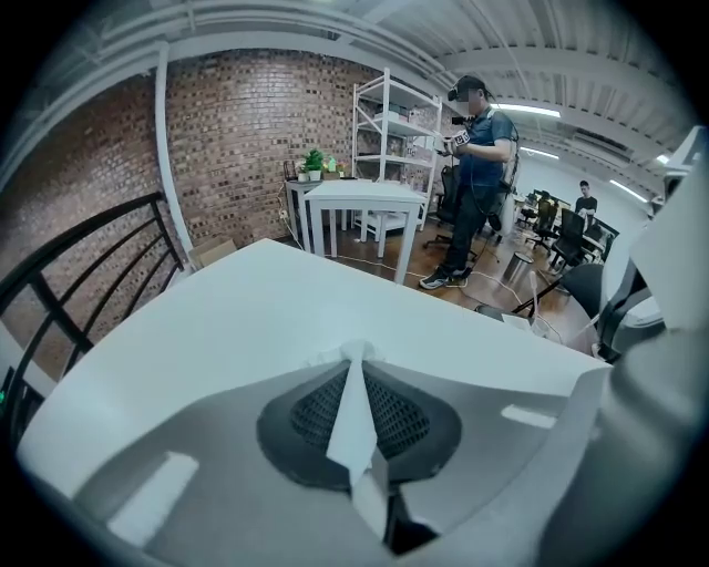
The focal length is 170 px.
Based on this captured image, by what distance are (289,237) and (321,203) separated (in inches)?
60.71

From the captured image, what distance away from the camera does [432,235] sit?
7.887 ft

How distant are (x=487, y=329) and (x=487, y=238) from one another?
3.468 meters

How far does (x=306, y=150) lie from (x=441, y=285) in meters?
2.080

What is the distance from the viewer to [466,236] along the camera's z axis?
46.31 inches

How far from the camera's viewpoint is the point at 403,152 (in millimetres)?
2201

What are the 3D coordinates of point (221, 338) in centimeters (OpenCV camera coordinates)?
(-11.9, 5.2, 12.3)

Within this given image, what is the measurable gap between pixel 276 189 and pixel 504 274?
2861 millimetres

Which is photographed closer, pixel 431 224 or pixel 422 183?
pixel 422 183

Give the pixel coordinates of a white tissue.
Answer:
[352,356]

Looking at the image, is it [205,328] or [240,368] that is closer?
[240,368]

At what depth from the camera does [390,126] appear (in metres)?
1.558

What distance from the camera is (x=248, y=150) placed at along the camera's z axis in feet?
4.324

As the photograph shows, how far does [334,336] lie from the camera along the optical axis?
0.134 metres

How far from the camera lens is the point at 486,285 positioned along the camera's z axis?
1.463 meters

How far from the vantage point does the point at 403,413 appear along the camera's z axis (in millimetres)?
67

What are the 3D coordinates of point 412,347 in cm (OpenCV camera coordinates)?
(4.7, 5.4, 12.5)

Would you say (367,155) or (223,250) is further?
(367,155)
